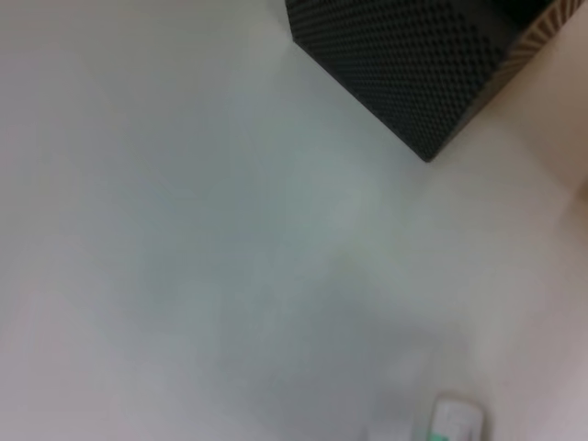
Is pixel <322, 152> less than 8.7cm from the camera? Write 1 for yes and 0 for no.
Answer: 0
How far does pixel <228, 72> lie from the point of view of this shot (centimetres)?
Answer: 21.5cm
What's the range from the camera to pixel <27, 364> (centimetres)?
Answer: 20.9cm
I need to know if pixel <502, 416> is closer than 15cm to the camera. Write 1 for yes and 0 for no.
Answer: 0
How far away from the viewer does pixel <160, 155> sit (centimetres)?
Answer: 21.4cm
